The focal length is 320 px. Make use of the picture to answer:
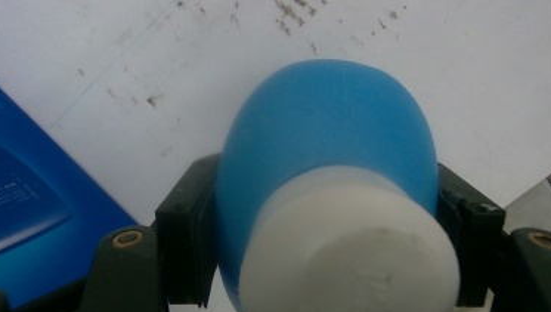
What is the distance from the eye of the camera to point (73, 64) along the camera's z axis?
0.815 ft

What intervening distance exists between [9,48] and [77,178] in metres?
0.111

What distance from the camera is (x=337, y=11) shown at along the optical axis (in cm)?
23.5

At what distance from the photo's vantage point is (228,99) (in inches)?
9.91

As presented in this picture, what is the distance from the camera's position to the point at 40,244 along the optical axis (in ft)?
0.630

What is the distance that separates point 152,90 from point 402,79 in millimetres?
194

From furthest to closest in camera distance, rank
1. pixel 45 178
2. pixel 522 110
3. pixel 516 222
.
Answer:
pixel 516 222 > pixel 522 110 > pixel 45 178

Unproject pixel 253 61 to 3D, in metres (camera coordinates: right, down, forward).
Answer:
(-0.017, -0.072, 0.245)

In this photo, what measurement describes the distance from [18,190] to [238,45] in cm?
17.5

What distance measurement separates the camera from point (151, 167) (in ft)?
0.871

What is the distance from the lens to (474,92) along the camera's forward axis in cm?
24.6

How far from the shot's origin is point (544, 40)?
0.236 m

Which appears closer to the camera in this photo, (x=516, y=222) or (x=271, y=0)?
(x=271, y=0)

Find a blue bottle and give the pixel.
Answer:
[324,147]

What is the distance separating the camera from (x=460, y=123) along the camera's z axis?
251 millimetres

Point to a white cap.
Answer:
(349,260)

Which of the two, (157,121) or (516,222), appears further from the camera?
(516,222)

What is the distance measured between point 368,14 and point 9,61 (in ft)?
0.906

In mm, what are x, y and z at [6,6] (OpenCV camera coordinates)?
(-200, -111, 241)
